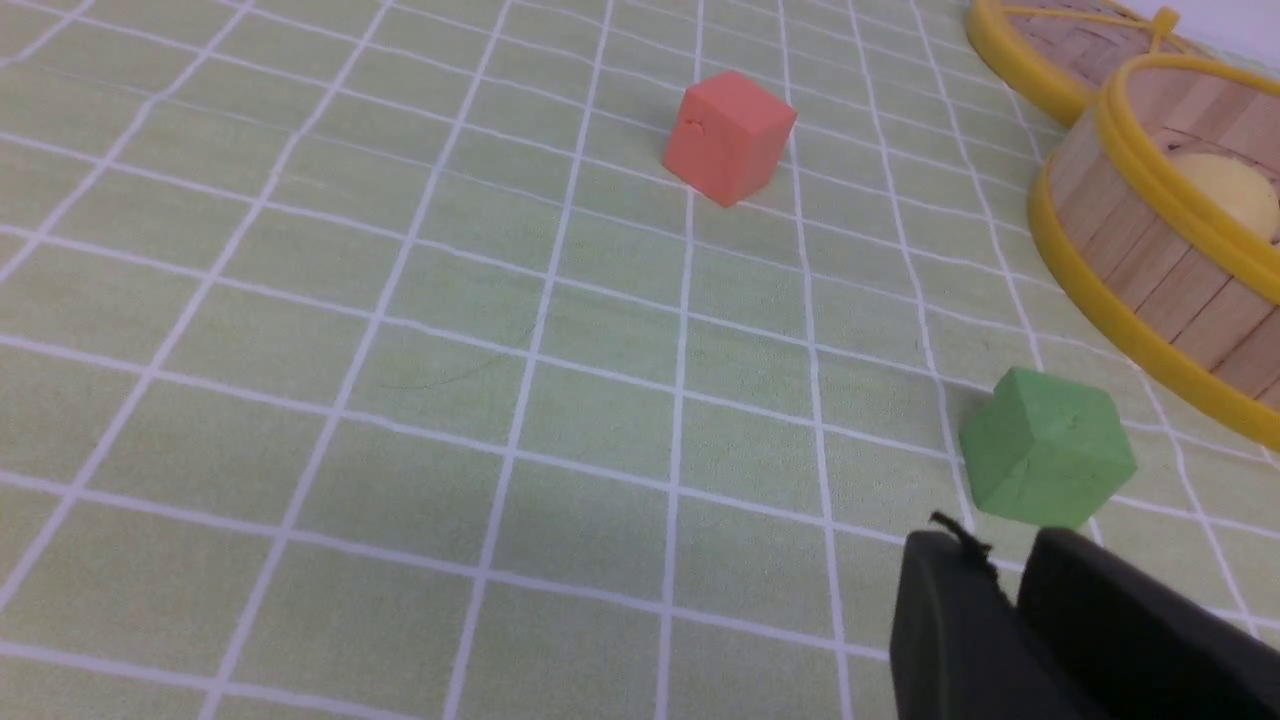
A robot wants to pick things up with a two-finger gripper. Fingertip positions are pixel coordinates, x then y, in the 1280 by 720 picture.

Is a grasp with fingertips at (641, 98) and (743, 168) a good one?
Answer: No

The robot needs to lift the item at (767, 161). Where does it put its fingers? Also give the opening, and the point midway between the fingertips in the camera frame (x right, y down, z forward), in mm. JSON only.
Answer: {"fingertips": [[668, 124], [775, 195]], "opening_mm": 57, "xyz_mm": [32, -89, 380]}

